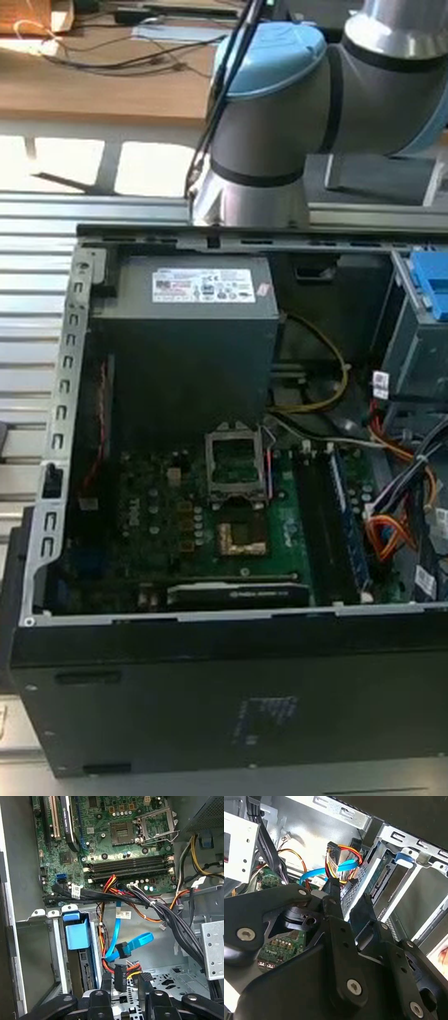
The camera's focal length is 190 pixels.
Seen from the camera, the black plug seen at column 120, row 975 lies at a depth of 7.0 inches.
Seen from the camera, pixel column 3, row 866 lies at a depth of 7.5 inches.
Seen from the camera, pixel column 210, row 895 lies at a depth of 9.1 inches.
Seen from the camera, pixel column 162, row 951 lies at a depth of 14.0 inches.
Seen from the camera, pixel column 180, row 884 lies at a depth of 13.0 inches.
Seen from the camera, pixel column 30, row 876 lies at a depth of 11.6 inches.
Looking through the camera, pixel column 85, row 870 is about 12.8 inches away.
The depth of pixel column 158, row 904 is 11.0 inches.
